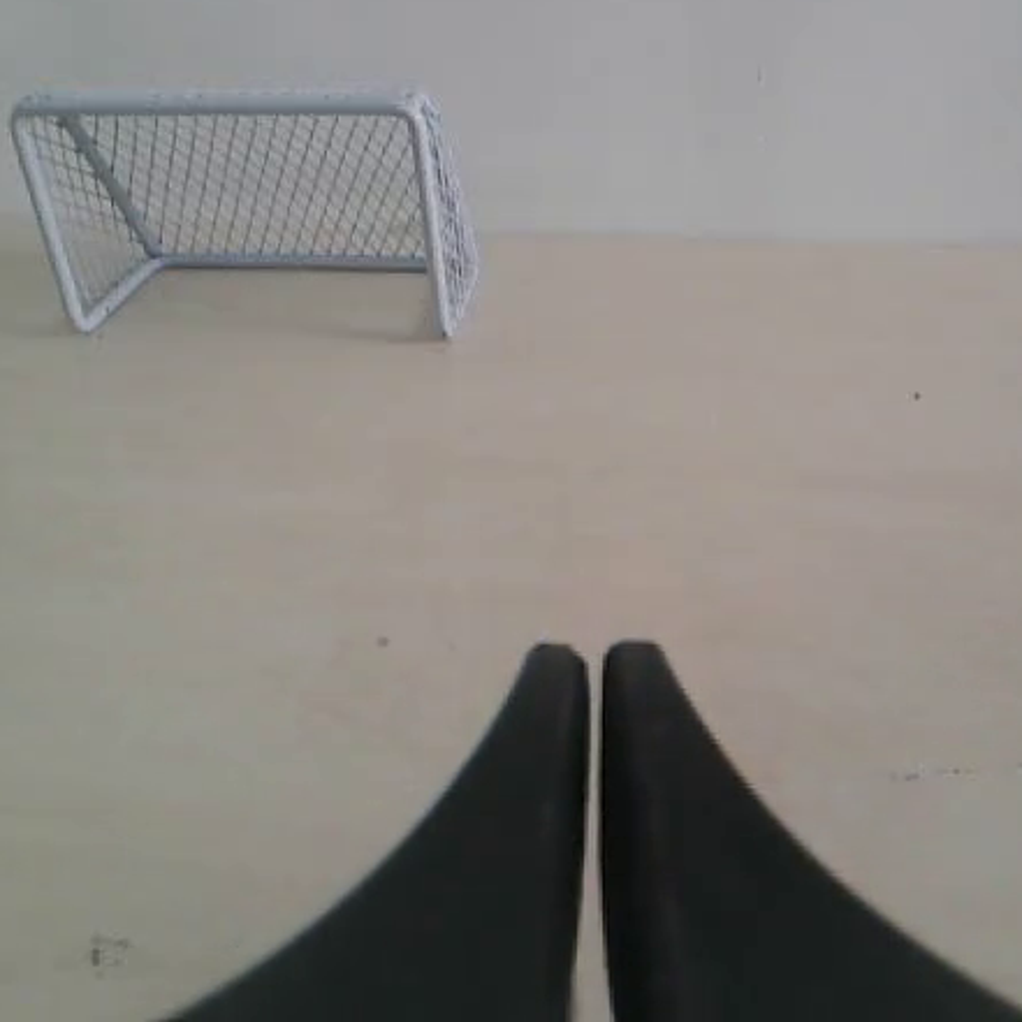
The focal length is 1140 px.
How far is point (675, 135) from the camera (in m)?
0.660
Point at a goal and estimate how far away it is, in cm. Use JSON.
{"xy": [149, 181], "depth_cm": 67.0}
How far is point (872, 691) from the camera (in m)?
0.370
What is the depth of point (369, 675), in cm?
38.5
